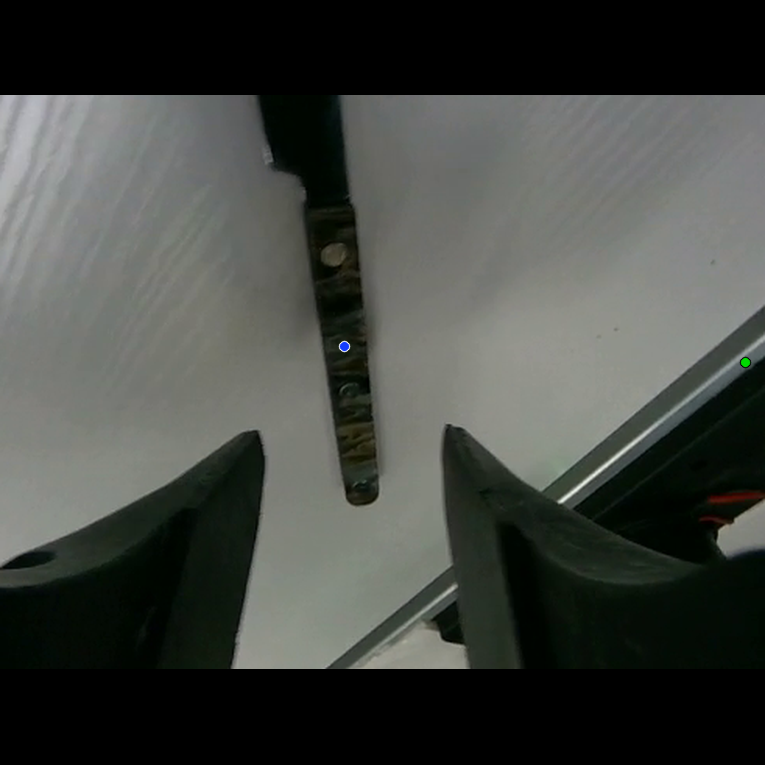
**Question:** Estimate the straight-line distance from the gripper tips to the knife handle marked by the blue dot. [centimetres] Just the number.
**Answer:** 3.4

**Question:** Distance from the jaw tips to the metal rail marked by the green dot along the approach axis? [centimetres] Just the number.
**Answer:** 6.2

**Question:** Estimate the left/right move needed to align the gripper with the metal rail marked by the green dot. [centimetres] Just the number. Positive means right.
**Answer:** 14.1

